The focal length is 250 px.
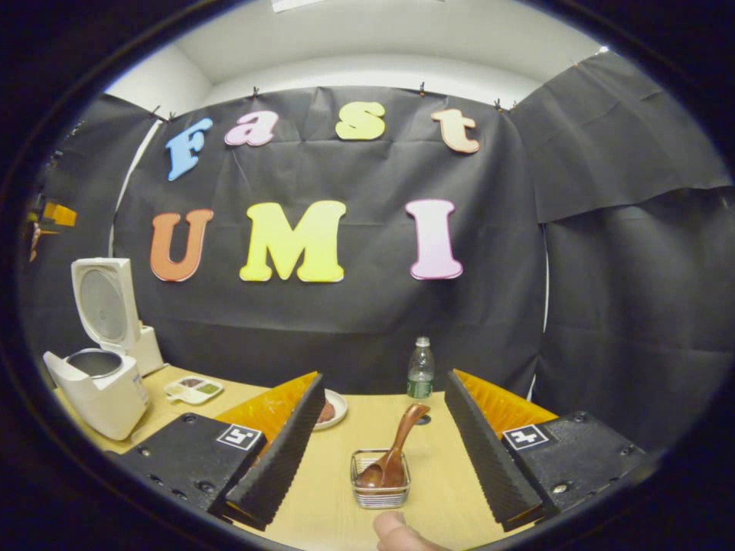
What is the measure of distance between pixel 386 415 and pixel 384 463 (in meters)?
0.306

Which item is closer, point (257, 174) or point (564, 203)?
point (564, 203)

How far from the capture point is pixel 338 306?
771 millimetres

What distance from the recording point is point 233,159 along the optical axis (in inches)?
30.88

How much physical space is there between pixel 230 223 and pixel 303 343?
1.807 ft

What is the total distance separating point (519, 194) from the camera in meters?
0.790

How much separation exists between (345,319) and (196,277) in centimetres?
58.0

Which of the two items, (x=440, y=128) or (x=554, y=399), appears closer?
(x=554, y=399)

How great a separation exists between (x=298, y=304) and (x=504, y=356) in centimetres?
76.0

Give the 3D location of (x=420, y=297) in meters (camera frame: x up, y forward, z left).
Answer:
(-0.080, 0.770, -0.171)

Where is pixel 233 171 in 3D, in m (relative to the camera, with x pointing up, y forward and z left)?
(0.467, 0.785, 0.539)

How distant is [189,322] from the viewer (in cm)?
71.4

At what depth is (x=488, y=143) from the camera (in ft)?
2.660

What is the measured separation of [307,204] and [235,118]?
0.685 m

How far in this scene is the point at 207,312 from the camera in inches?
29.00

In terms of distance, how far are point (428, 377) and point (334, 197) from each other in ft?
2.317

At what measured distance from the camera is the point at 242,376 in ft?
2.409

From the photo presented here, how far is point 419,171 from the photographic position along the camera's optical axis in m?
0.814

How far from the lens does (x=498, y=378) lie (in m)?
0.739

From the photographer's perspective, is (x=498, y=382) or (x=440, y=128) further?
(x=440, y=128)

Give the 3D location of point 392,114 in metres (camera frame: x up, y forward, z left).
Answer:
(0.798, 0.846, -0.094)
